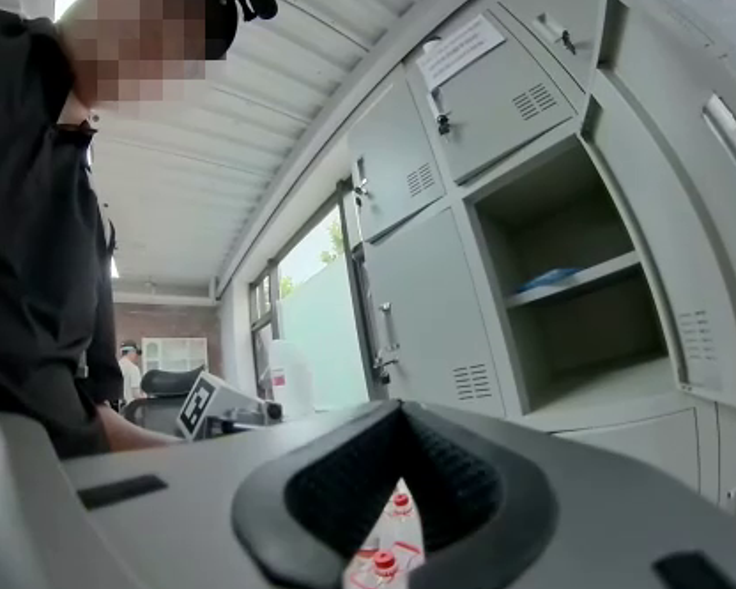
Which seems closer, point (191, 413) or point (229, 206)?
point (191, 413)

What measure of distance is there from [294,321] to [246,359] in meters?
1.482

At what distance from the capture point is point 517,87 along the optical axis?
376mm

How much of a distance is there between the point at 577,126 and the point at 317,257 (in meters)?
2.377

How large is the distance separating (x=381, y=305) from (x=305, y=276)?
220.1 cm

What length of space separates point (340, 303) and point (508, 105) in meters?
1.865

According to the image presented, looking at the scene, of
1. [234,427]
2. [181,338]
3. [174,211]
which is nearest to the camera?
[234,427]

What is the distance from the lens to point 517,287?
1.758 feet

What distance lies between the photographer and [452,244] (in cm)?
50.8

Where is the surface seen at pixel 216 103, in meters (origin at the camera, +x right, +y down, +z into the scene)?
(-1.108, -1.290, 1.525)

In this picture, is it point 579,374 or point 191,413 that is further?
point 579,374

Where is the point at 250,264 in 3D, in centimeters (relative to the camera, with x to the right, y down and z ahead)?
(-154.7, -37.5, 343.8)

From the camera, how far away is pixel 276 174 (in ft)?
7.590

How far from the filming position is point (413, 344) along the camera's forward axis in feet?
1.866

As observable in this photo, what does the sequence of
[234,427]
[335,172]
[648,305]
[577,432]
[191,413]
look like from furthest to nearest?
[335,172] → [648,305] → [577,432] → [191,413] → [234,427]

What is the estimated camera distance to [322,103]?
1715 millimetres

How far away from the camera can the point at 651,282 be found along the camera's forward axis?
0.239 metres

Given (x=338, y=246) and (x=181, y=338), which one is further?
(x=181, y=338)

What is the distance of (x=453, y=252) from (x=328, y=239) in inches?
78.77

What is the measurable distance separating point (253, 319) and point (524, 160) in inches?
159.42

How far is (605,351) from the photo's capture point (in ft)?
1.810

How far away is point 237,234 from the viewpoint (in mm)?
3196

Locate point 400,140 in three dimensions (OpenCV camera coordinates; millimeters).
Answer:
(76, -400, 627)
